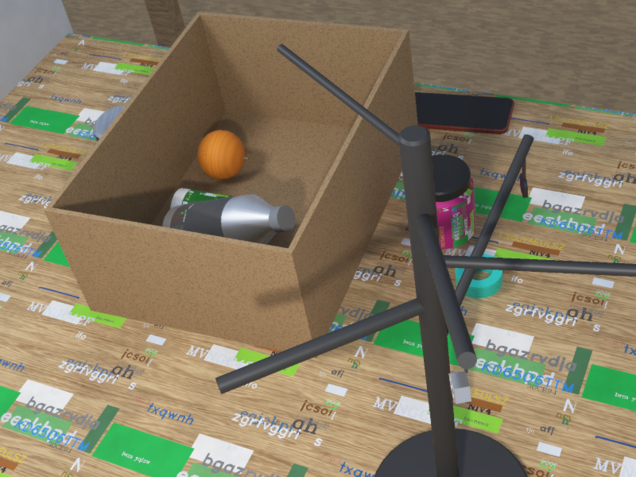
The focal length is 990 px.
1. What's the as-the-crow-flies distance from the phone seen at (463, 113) to pixel (296, 351)? (in inches)
around 28.4 inches
2. Which is at a greater distance from the camera, the phone seen at (463, 113) or pixel (436, 67)?
pixel (436, 67)
3. What distance is there between pixel (477, 385) and the bottle seen at (233, 218)? (in inches)
around 12.9 inches
4. So how far is pixel (389, 144) from the nut seen at (459, 387)? (in inches)
around 29.6 inches
5. Is the camera closer to the nut seen at (459, 387) than to the bottle seen at (233, 218)? Return a boolean.
true
6. Pixel (477, 385) or pixel (296, 351), which one's closer?
pixel (296, 351)
7. Range to pixel (443, 241)? (in inches)
around 46.6 inches
8. Given 62 inches, is pixel (389, 144) nearer the camera than that? Return a boolean.
true
